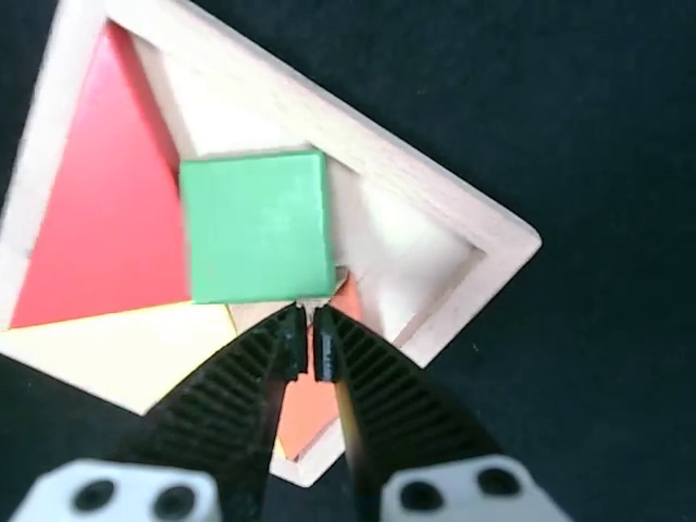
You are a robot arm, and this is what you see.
Measured in 3D, the distance from the tray seen at (463, 212) to the green square seen at (259, 227) is 2 inches.
